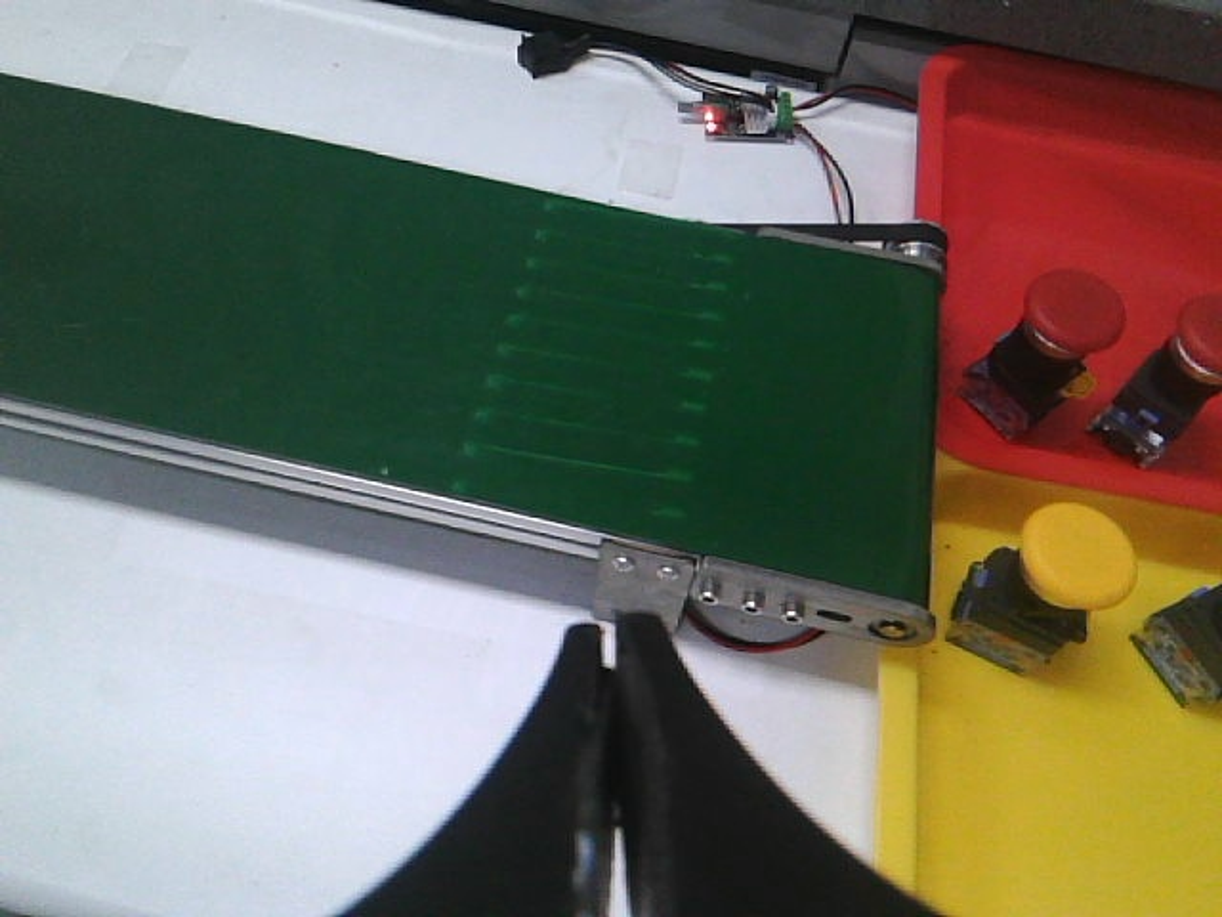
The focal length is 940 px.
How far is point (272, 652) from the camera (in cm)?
35.7
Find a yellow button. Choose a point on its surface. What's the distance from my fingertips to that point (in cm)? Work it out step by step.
Where the fingertips would meet: pixel (629, 694), depth ≈ 11.7 cm
Yellow button: pixel (1079, 562), depth ≈ 31.0 cm
Ahead = object depth - fingertip depth = 31.0 - 11.7 = 19.3 cm
Right of the fingertips ≈ 15.2 cm
Down from the fingertips ≈ 0.9 cm
Distance = √(ahead² + right² + down²) = √(19.3² + 15.2² + 0.9²) = 24.6 cm
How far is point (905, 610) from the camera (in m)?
0.307
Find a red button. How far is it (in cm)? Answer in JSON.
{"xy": [1075, 310], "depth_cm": 36.2}
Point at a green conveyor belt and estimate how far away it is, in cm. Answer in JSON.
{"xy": [676, 383], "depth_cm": 34.7}
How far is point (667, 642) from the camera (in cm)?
10.5
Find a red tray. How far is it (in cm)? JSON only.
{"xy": [1054, 163], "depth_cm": 51.3}
